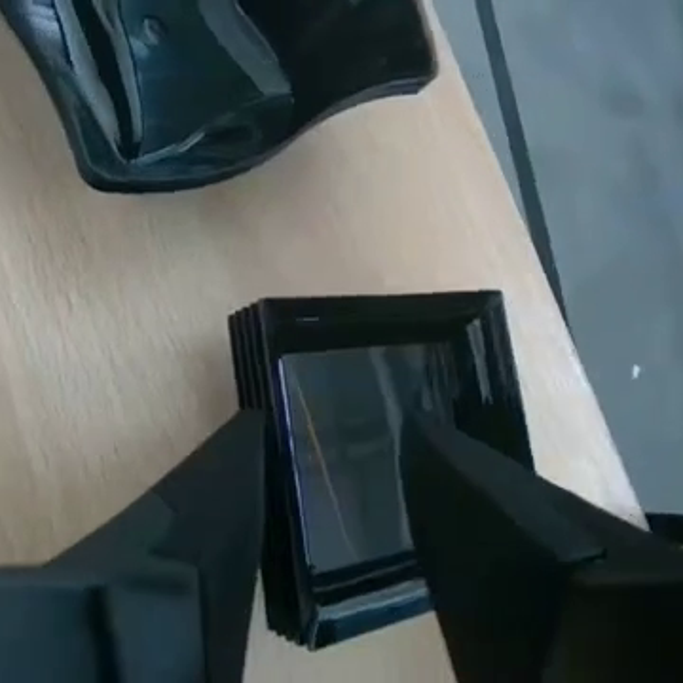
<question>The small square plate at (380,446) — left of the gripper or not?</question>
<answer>no</answer>
